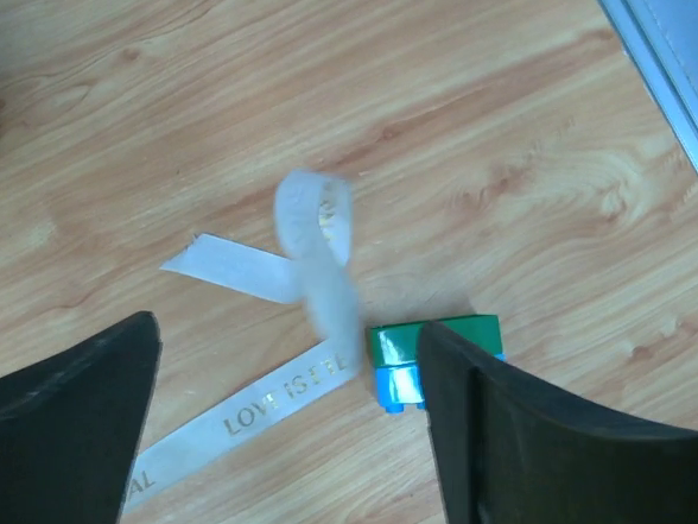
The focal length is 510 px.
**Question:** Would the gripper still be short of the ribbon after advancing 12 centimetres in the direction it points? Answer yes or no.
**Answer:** no

